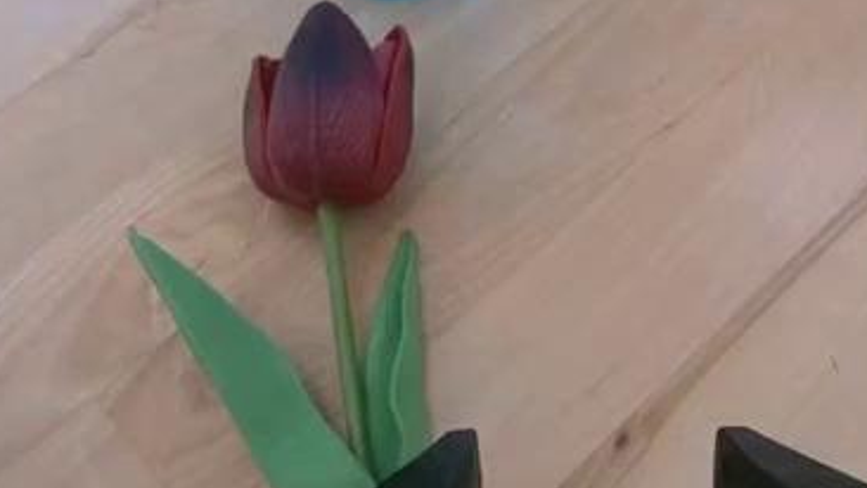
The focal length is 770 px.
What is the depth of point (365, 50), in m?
0.181
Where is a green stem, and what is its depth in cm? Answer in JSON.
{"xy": [330, 219], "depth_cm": 19.3}
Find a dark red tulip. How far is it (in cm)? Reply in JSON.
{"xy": [330, 98], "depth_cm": 17.4}
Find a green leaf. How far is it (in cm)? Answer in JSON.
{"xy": [318, 479], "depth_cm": 16.8}
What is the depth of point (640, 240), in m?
0.194
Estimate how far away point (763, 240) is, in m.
0.192
